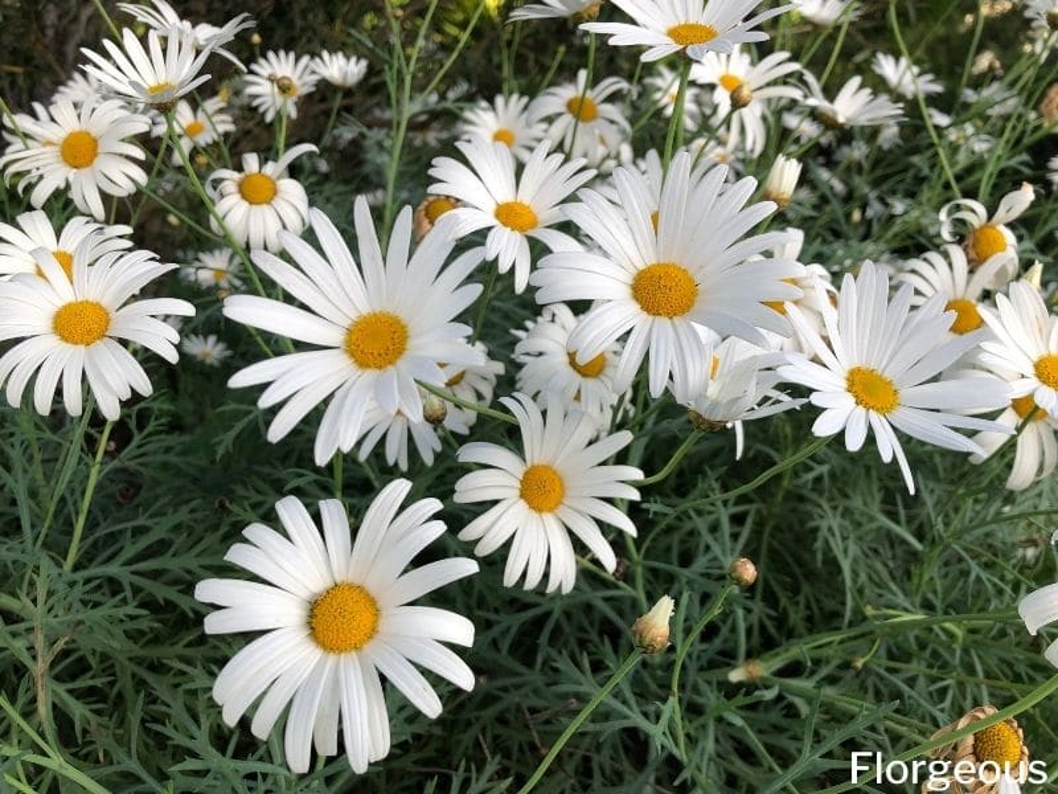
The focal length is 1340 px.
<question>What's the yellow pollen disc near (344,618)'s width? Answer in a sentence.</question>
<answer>The yellow pollen disc near (344,618) measures 1.5 cm across.</answer>
